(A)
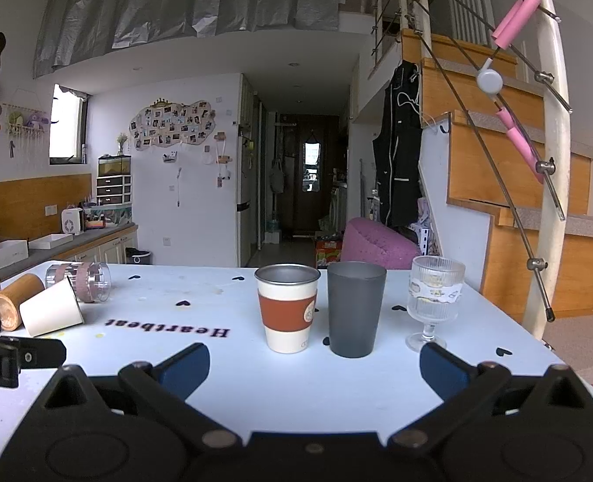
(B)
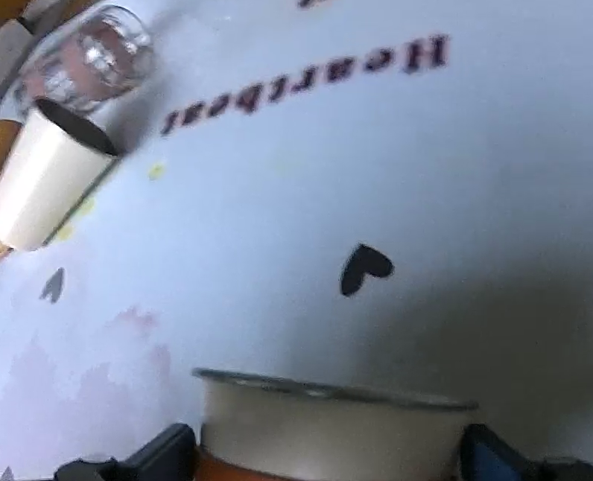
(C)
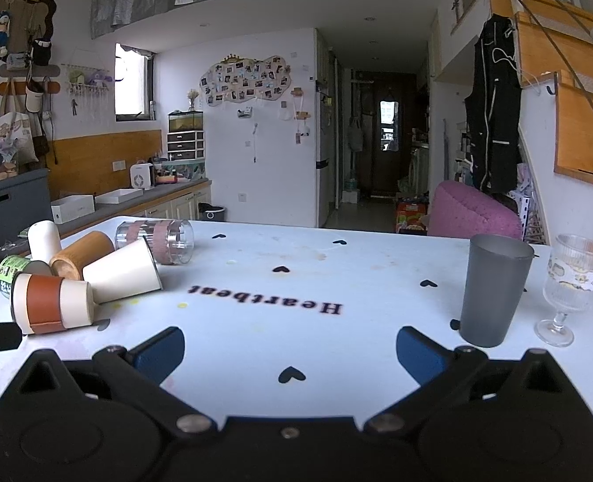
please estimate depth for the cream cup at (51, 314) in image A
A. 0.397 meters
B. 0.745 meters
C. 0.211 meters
A

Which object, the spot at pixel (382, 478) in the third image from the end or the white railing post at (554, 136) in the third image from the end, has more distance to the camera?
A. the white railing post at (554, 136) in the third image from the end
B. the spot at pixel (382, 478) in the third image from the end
A

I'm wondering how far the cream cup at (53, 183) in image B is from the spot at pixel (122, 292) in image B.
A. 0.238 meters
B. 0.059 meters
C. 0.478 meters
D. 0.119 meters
D

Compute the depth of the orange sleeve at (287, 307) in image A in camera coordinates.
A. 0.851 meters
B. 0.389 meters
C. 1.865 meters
B

